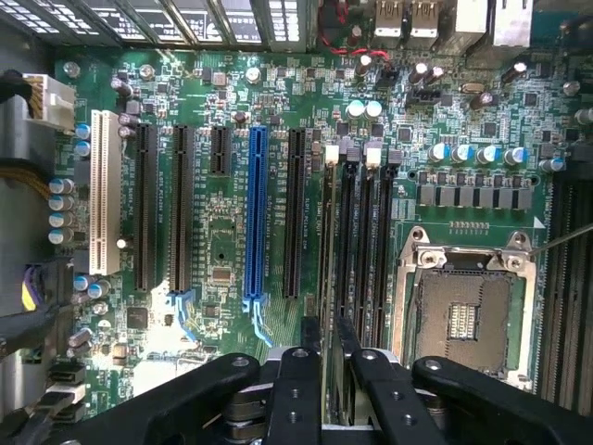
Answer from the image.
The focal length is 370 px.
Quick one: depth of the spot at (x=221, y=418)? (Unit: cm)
9.6
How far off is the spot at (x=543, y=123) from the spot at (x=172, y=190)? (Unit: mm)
202
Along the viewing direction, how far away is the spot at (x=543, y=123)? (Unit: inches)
7.6
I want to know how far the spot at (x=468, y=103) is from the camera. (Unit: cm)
19.5
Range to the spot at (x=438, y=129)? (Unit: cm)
19.6
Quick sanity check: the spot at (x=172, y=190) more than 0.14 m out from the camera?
Yes.
